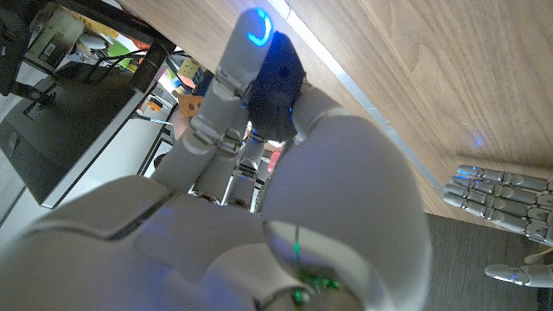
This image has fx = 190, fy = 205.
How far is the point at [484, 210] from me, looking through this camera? 29.9cm.
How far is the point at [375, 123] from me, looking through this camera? 36.0cm.
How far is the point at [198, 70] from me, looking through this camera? 62.1cm.
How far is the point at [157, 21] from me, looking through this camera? 35.5cm.
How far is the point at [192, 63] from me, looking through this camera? 61.6cm.
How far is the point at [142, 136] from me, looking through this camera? 186.5cm.
